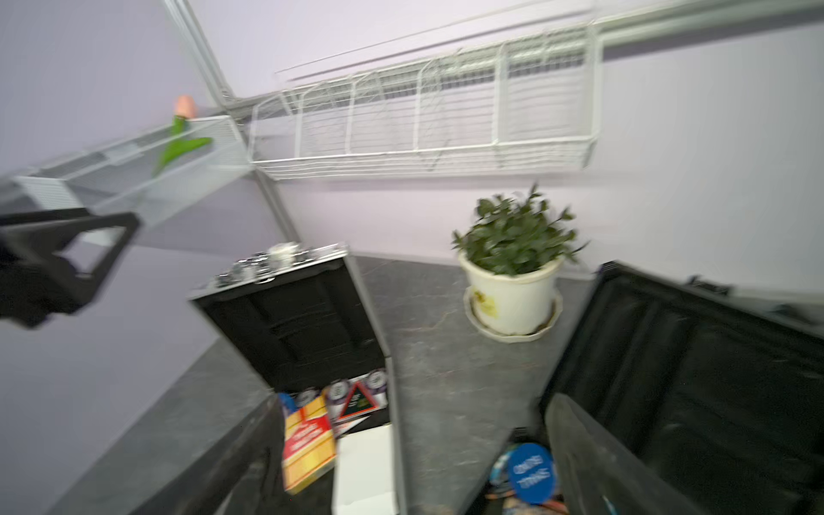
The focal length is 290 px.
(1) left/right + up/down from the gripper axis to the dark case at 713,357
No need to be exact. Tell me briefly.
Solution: Go 31 cm to the right and 14 cm down.
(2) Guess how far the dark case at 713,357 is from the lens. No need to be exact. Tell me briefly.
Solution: Its depth is about 30 cm.
